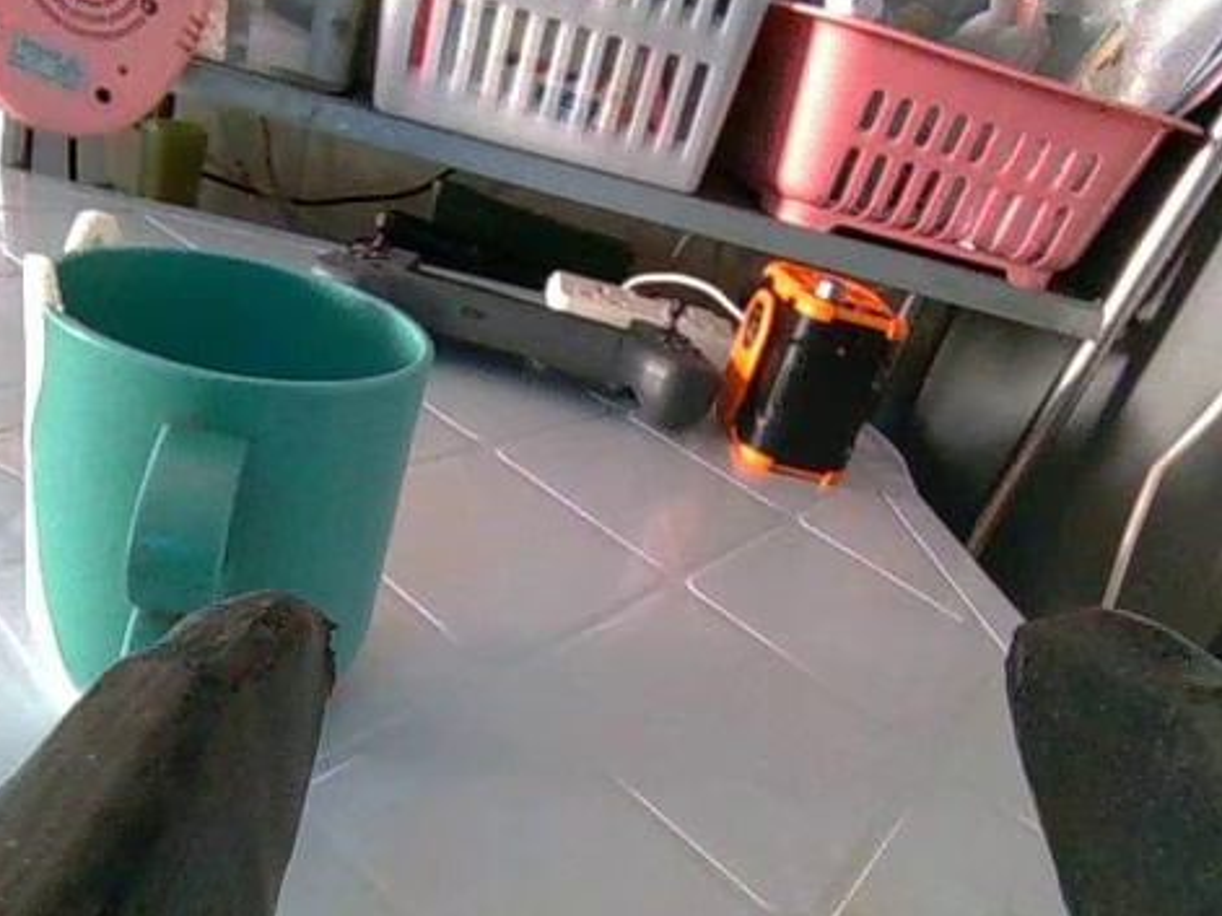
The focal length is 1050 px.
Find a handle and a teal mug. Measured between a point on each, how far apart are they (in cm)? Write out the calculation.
Handle: at (193, 470), depth ≈ 18.3 cm
Teal mug: at (224, 406), depth ≈ 18.6 cm
Offset in the image plane ≈ 1.3 cm
Depth offset = 18.6 − 18.3 = 0.3 cm
Total distance = √(offset in the image plane² + depth offset²) = √(1.3² + 0.3²) = 1.3 cm
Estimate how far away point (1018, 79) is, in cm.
62.9
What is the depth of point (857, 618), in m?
0.400
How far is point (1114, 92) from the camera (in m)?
0.678
